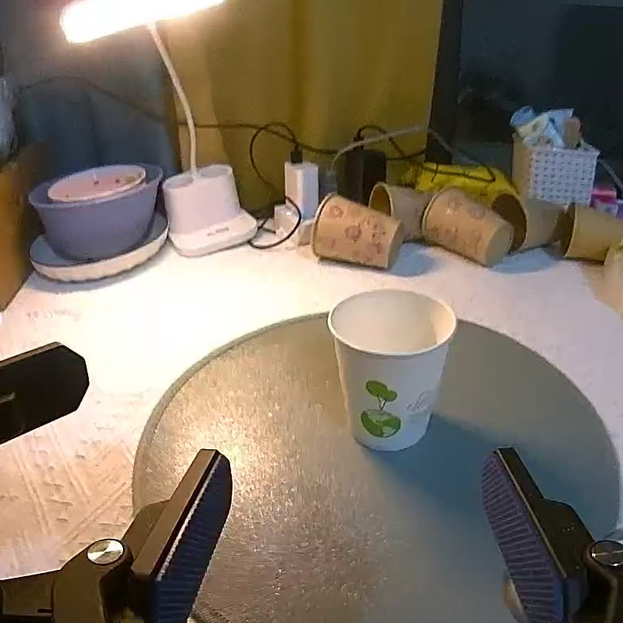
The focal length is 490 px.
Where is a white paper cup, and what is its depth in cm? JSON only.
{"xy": [391, 336], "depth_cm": 30.9}
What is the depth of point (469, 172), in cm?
60.9
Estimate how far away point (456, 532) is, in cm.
24.8
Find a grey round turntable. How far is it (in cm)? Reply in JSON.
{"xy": [355, 565], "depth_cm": 23.1}
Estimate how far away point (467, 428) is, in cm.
31.5
